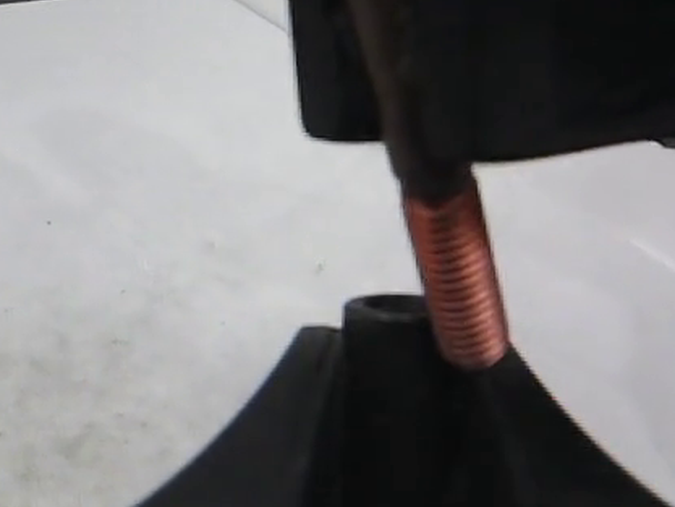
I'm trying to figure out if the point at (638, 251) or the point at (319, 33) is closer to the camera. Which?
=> The point at (319, 33).
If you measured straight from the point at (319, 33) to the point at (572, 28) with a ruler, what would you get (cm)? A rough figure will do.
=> 3cm.
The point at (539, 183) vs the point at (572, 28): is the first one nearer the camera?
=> Nope.
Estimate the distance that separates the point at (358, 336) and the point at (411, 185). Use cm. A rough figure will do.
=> 3cm.
